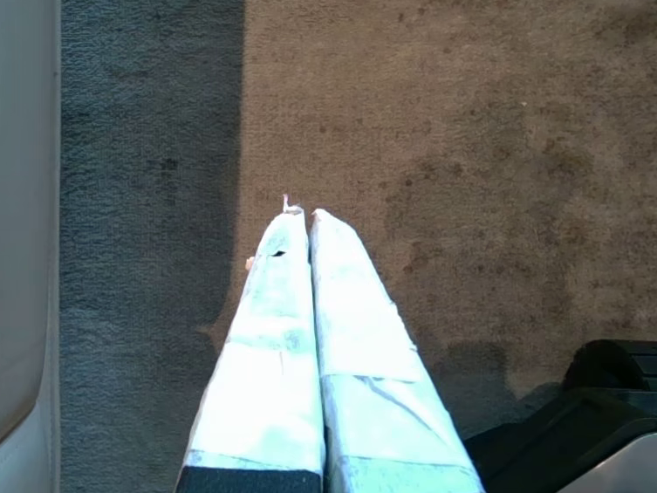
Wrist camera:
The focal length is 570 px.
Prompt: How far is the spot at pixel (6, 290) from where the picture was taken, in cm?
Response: 29.9 cm

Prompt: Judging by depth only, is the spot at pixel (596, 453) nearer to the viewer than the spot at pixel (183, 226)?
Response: Yes

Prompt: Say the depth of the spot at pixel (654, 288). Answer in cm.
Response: 61.7 cm

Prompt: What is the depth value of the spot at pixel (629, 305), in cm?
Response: 61.6 cm

